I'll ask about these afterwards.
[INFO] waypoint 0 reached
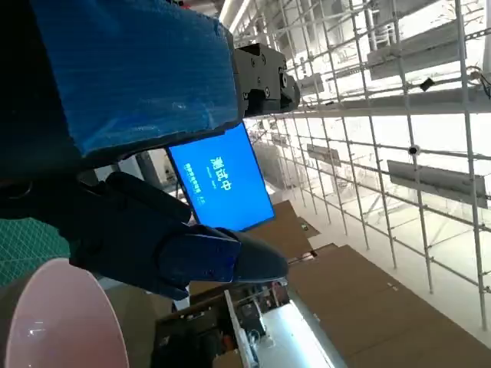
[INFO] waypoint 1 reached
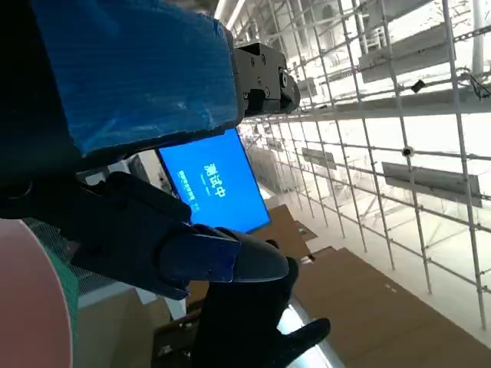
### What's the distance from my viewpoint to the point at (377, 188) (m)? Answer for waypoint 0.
Around 4.2 m

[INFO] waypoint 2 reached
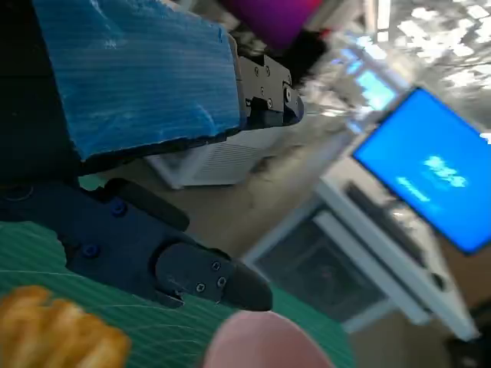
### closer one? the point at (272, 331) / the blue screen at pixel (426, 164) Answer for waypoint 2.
The point at (272, 331)

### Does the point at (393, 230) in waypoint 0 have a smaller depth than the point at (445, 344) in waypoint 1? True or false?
False

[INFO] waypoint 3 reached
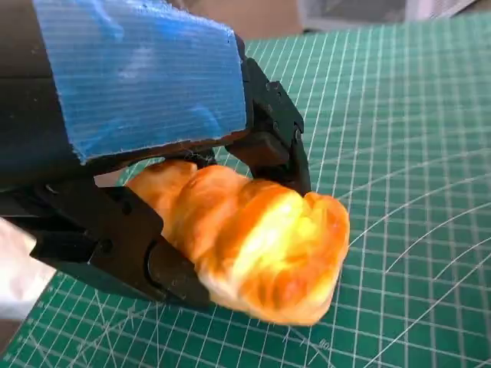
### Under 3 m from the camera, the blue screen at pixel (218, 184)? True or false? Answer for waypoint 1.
True

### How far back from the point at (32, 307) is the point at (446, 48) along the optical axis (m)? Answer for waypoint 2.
Around 2.6 m

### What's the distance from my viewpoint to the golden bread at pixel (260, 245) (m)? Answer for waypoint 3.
Around 0.1 m

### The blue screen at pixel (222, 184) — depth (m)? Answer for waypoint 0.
Around 1.3 m

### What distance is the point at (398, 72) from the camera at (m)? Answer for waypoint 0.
Around 3.1 m

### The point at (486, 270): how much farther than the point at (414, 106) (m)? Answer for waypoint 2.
Around 1.5 m

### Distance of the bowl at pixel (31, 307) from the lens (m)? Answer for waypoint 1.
Around 0.3 m

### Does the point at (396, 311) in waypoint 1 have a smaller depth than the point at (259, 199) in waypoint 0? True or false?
False

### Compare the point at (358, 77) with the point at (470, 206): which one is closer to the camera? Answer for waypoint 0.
The point at (470, 206)

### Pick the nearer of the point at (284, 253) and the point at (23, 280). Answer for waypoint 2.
The point at (23, 280)

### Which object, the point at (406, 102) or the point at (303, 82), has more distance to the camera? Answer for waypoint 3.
The point at (303, 82)

